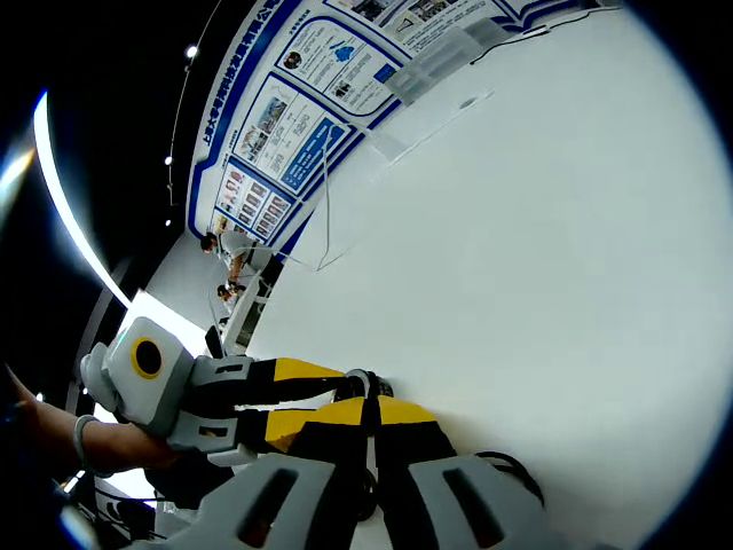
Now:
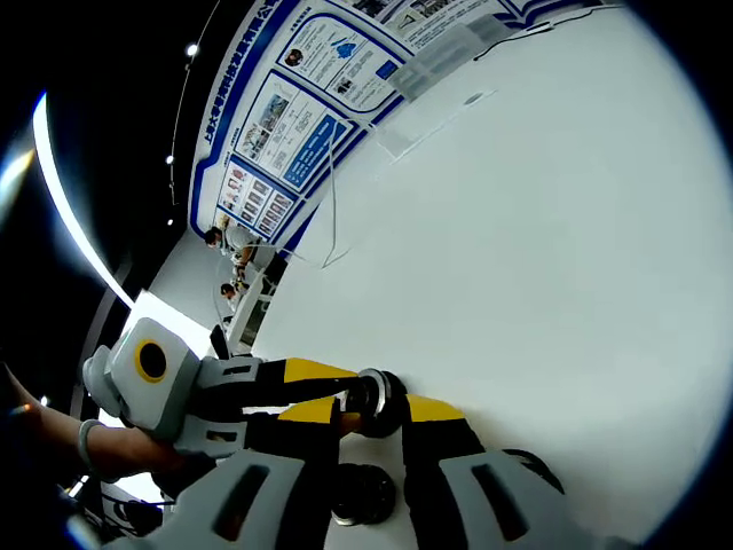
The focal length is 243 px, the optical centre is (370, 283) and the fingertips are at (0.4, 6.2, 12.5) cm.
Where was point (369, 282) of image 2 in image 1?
[359, 285]
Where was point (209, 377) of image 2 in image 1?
[202, 375]
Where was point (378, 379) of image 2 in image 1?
[364, 380]
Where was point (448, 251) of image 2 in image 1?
[435, 254]
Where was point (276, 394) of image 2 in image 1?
[266, 392]
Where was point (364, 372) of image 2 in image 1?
[351, 373]
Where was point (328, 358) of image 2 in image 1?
[317, 358]
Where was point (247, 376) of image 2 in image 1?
[239, 374]
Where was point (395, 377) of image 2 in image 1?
[377, 378]
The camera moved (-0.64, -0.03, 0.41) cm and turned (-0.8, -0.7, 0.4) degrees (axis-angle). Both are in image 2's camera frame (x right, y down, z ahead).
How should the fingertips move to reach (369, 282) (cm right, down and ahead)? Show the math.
Match in image 1: (359, 285)
Lens distortion: small
Without the rotation = (359, 285) rotated by (0.8, 0.7, -0.4) degrees = (362, 282)
Disparity in x = 362 - 369 = -7 px, too small to triangulate
Depth: about 24.8 cm
Right of the camera = (x - centre x) * depth / focal length = (369 - 370) * 24.8 / 243 = -0.1 cm
Down from the camera = (y - centre y) * depth / focal length = (282 - 283) * 24.8 / 243 = -0.1 cm
Offset = (right, down, depth) - fingertips = (-0.1, -0.1, 24.8) - (0.4, 6.2, 12.5) = (-0.5, -6.3, 12.3) cm
Would closing now pinch that exact spot? no
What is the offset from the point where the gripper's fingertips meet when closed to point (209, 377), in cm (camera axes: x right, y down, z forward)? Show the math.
Match in image 1: (202, 375)
Lens distortion: too large to triangulate
Depth: about 13.6 cm
Right of the camera: about -11.6 cm
Down from the camera: about 6.7 cm
Offset = (right, down, depth) - fingertips = (-11.6, 6.7, 13.6) - (0.4, 6.2, 12.5) = (-12.0, 0.5, 1.1) cm
Would closing now pinch that exact spot? no
